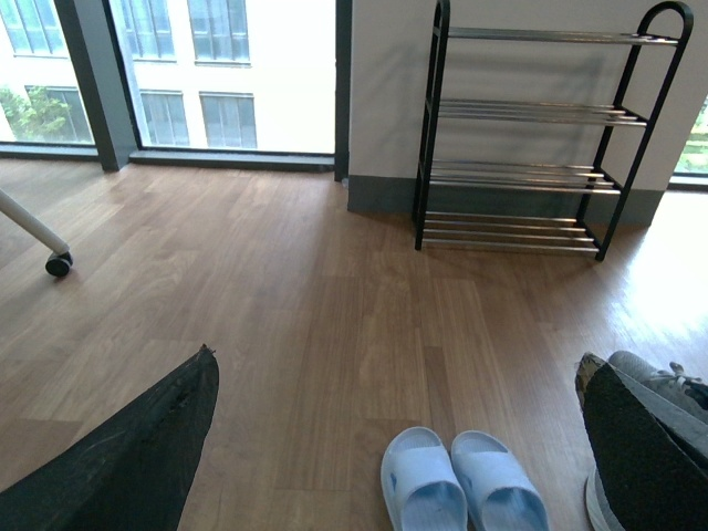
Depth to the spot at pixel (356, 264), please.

41.6 inches.

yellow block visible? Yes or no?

No.

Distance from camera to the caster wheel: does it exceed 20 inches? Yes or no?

Yes.

